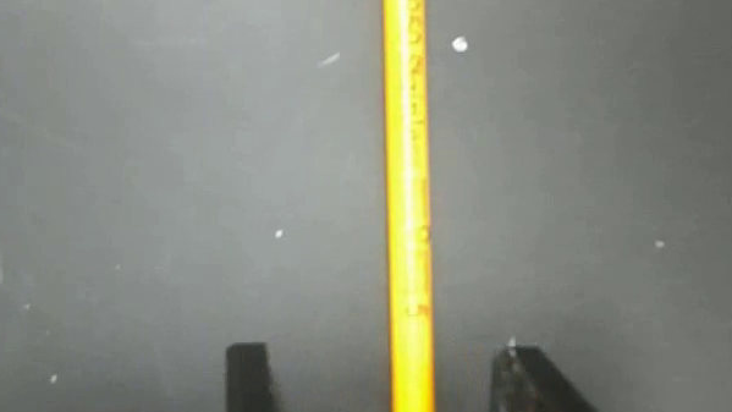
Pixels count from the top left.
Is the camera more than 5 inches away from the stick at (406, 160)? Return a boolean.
true
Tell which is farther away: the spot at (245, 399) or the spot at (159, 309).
spot at (159, 309)
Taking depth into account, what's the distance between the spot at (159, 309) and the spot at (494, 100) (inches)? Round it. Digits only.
3
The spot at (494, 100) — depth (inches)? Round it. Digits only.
7
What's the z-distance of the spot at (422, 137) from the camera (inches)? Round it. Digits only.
7
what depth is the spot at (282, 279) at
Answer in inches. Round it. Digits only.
7
